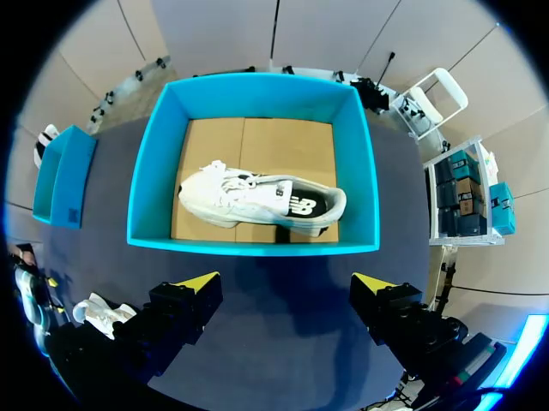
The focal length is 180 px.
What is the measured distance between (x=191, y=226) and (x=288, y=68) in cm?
157.7

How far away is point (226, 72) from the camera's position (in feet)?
3.874

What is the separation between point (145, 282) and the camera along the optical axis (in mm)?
300

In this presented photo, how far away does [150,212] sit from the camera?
24.7cm

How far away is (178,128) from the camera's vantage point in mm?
315

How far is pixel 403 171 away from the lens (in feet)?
1.394

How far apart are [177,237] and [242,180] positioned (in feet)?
0.640

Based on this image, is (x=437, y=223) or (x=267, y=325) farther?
(x=437, y=223)

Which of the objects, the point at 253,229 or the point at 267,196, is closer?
the point at 267,196

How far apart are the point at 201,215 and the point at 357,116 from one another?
0.330 m

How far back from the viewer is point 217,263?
0.333m

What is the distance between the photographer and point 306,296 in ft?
1.131

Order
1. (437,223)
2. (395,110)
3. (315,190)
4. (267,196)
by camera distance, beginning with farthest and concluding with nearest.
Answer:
(395,110) → (437,223) → (315,190) → (267,196)

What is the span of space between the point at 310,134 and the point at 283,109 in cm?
8.6

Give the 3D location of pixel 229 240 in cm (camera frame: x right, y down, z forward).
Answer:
(-11.2, 5.8, 33.7)

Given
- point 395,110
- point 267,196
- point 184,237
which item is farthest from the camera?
point 395,110

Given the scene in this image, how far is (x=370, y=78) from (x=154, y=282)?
84.76 inches

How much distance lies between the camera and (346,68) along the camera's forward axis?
122.3 centimetres

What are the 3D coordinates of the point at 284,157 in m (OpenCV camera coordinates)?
(-0.005, -0.115, 0.375)

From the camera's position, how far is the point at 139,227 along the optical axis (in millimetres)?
212

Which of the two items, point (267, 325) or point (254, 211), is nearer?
point (254, 211)

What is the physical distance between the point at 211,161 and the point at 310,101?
0.800 ft

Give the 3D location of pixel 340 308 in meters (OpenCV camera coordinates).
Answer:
(0.121, 0.220, 0.349)
